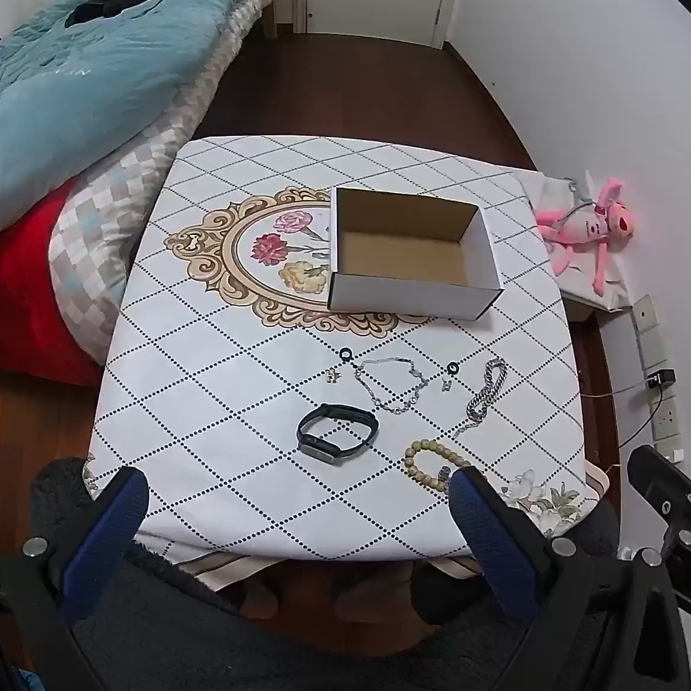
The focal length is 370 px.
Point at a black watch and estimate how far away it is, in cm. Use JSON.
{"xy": [311, 445], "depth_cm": 31.4}
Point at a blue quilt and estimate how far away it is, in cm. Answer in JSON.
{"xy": [56, 95], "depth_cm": 33.4}
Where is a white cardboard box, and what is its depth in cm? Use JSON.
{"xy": [411, 254], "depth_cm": 41.5}
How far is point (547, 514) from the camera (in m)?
0.310
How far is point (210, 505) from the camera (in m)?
0.322
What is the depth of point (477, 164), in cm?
48.8
